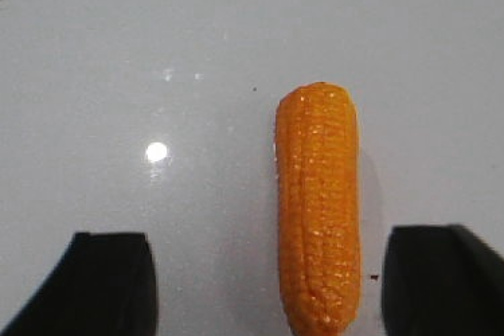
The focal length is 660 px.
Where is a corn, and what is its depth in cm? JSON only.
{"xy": [316, 117], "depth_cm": 33.2}
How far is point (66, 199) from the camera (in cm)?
37.1
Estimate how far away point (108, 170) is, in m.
0.38
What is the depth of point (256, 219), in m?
0.35
